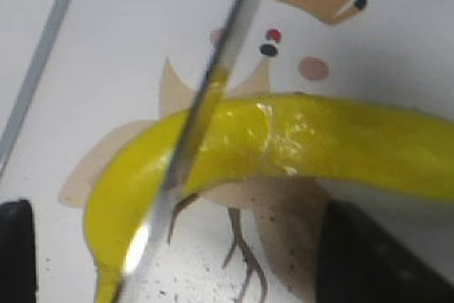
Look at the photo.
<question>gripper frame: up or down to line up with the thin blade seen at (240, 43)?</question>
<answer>Down.</answer>
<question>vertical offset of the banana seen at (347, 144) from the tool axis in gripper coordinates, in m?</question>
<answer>Down: 0.042 m.</answer>
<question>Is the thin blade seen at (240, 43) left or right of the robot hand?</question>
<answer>Right.</answer>
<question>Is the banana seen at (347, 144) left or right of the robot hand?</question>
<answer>Right.</answer>
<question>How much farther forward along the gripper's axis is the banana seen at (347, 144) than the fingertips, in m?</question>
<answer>Roughly 0.131 m.</answer>
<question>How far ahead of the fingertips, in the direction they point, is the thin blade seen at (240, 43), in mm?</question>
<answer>Approximately 193 mm.</answer>
